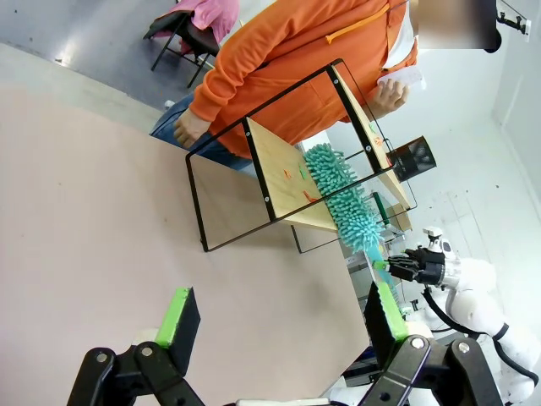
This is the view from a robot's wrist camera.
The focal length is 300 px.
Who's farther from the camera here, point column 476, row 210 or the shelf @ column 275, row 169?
Point column 476, row 210

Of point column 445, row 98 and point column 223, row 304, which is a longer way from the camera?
Point column 445, row 98

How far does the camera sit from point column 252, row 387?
About 49.1 cm

